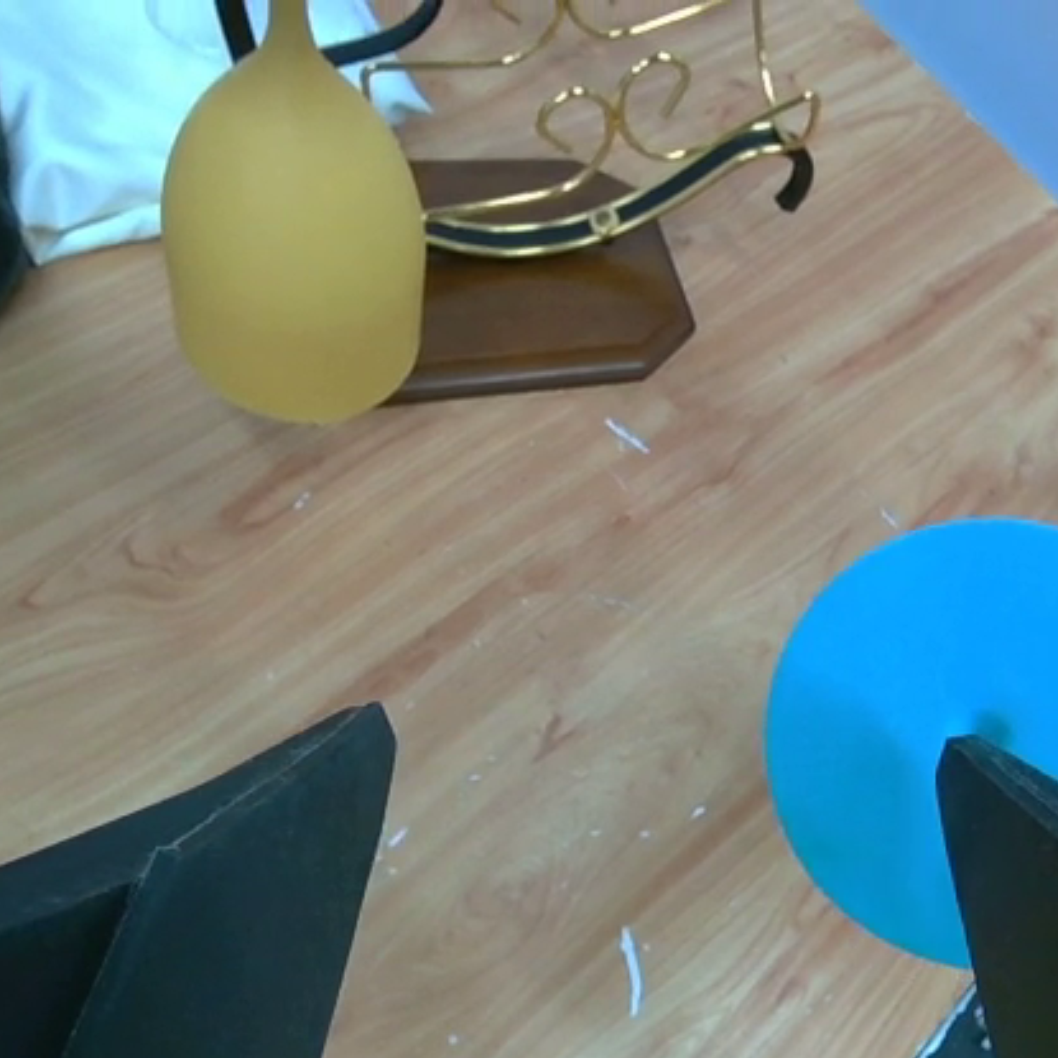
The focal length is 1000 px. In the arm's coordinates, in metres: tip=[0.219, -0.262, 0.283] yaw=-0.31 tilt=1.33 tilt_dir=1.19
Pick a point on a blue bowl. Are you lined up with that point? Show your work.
Blue bowl: pixel (1010, 630)
Where the gripper would land if lowered straight down: (479, 956)
Gap right in the picture: about 0.057 m
Gap up in the picture: about 0.022 m
Picture right, in the arm's axes = (cos(yaw), sin(yaw)) = (cos(-0.31), sin(-0.31)) = (0.952, -0.305)
Picture up, in the arm's axes = (-sin(yaw), cos(yaw)) = (0.305, 0.952)
Move = gap right * picture right + gap up * picture up = 0.057 * (0.952, -0.305) + 0.022 * (0.305, 0.952) = (0.061, 0.004) m
Target = tip + move = (0.219, -0.262) + (0.061, 0.004) = (0.280, -0.258) m
Distance to move = sqrt(0.061^2 + 0.004^2) = 0.061 m
Lined up (within 0.02 m)? 0.061 >= 0.02, so no
